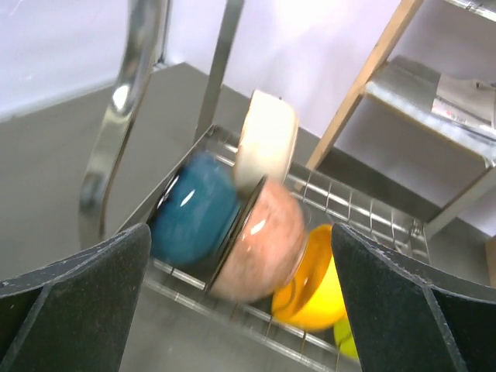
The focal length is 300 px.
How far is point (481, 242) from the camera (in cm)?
61.7
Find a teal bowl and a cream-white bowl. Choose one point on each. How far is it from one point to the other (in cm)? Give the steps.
Teal bowl: pixel (195, 213), depth ≈ 26.8 cm
Cream-white bowl: pixel (269, 133), depth ≈ 33.6 cm
Gap across the image ≈ 10.8 cm
Depth gap = 33.6 - 26.8 = 6.8 cm
Distance = √(gap across the image² + depth gap²) = √(10.8² + 6.8²) = 12.8 cm
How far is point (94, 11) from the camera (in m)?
0.58
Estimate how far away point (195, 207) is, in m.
0.27
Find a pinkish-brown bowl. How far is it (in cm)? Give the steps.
Pixel: (269, 242)
Edges: (244, 301), (289, 193)
Size in the image = √((289 - 244)² + (301 - 193)²) = 117 px
Actual size ≈ 10.8 cm
Depth = focal length × actual size / size in the image = 300 × 10.8 / 117 = 27.7 cm
